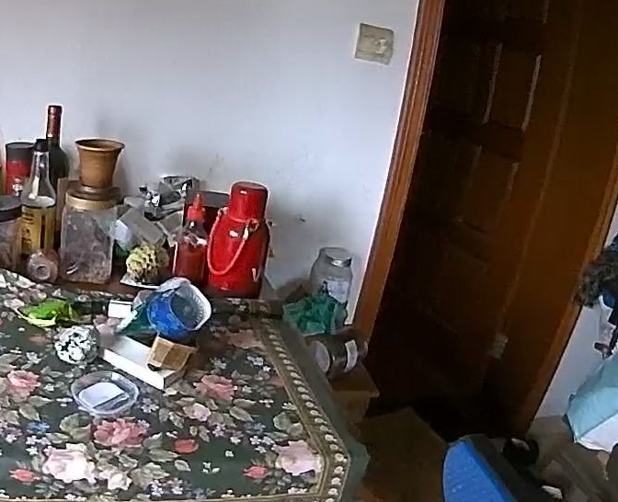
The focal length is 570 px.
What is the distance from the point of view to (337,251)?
1403mm

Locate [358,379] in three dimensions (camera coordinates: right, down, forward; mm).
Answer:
(122, 303, 1326)

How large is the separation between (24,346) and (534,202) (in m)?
1.74

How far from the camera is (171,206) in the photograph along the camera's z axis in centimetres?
119.3

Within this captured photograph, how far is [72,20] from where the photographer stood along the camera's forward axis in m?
1.03

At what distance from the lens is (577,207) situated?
175.8 cm

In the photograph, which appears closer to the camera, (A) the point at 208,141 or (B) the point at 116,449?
(B) the point at 116,449

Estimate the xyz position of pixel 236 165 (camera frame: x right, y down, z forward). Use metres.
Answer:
(-0.161, -0.196, 1.269)

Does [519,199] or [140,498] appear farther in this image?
[519,199]

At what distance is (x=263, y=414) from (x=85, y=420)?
8.68 inches

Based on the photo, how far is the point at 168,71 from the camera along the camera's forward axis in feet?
3.74

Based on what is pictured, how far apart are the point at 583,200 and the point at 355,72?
0.96 meters

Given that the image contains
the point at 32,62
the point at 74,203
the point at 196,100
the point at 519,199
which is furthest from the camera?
the point at 519,199

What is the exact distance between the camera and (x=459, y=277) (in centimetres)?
225.0

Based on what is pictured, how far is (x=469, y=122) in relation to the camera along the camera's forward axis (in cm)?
217.2

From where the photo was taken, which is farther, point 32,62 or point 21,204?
point 32,62

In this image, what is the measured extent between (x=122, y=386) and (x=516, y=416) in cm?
171.9

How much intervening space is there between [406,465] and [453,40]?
176.1cm

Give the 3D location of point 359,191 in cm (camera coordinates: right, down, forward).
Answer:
(12.5, -14.6, 138.8)

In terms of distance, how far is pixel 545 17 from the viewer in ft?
5.90

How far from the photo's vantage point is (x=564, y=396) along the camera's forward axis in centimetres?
191.6

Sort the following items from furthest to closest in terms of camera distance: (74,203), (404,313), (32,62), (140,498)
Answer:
(404,313)
(32,62)
(74,203)
(140,498)

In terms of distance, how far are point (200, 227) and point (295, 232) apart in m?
0.43
